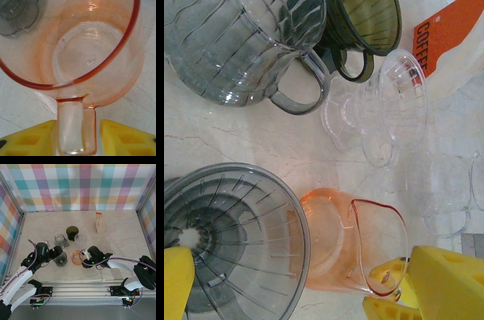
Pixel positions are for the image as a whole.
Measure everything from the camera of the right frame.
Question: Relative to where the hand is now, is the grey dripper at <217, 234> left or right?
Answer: left

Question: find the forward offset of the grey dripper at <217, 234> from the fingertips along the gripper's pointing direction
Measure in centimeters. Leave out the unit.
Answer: 9.0

